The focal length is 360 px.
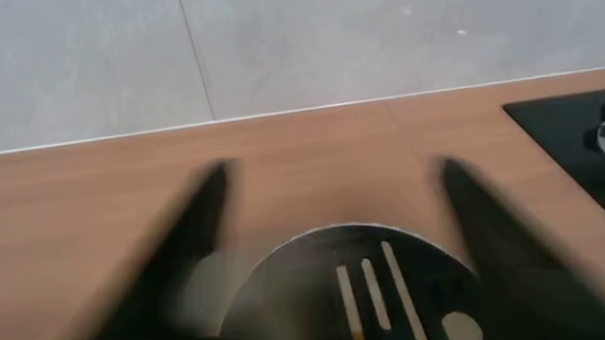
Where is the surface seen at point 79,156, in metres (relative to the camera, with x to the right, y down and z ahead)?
(-0.342, -0.021, 0.545)

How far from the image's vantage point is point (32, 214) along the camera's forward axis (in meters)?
0.461

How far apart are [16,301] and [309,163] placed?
1.234 ft

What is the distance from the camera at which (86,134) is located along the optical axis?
610 mm

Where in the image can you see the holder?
(288,273)

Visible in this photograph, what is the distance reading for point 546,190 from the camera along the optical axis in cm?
47.2

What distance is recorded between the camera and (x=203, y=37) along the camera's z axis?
0.542 meters

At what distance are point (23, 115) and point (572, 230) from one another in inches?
31.87

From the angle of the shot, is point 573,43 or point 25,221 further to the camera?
point 573,43

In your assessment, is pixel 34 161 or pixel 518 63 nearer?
pixel 34 161

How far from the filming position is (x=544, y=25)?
626mm

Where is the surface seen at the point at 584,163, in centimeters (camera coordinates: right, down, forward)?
(41.3, -0.9, 50.2)

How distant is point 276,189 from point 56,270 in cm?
27.3

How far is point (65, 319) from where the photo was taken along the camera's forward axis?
1.164 ft

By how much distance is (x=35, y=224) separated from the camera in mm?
448

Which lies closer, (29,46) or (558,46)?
(29,46)

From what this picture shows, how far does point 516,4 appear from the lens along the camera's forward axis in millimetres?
588

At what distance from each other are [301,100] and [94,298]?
435mm
